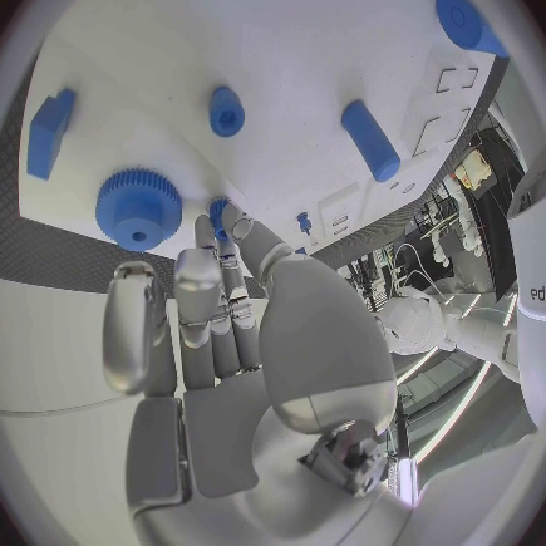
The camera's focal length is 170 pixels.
I want to know how far the blue gear at [138, 208] is from the camera.

Around 0.080 m.

Okay, how far behind the surface at [262, 123] does the surface at [363, 274] sit?

It's 0.734 m deeper.

what is distance between the surface at [156, 149] and the surface at [274, 133]

Best guess: 0.071 m.

Compared with the surface at [330, 161], is the surface at [281, 226] farther from the camera?

Yes.

